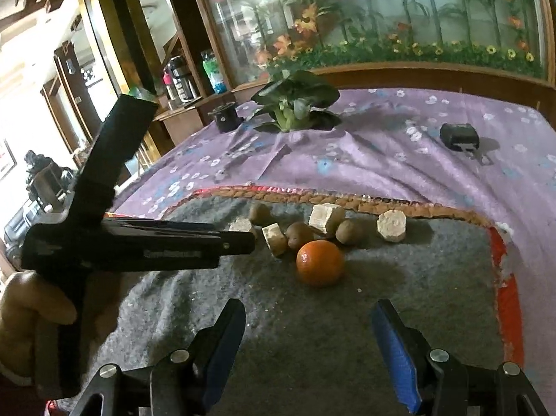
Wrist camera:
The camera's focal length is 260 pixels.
Q1. To get the orange @ x=319, y=263 sharp after focusing on the black cylinder @ x=226, y=116, would the focus have to move farther out?
A1. no

Q2. Would lifting the purple flowered cloth @ x=387, y=159 straight up in the picture leave it on the right side of the image?
A2. yes

Q3. Someone sharing the camera's viewpoint is told to glance toward the purple flowered cloth @ x=387, y=159. With 12 o'clock straight ahead, should they glance nearer 9 o'clock or 3 o'clock?
A3. 3 o'clock

Q4. A rangefinder aimed at the black cylinder @ x=226, y=116 accidentally measured the orange @ x=319, y=263 instead. Is the resulting reading for the black cylinder @ x=226, y=116 too low or too high?
A4. too low

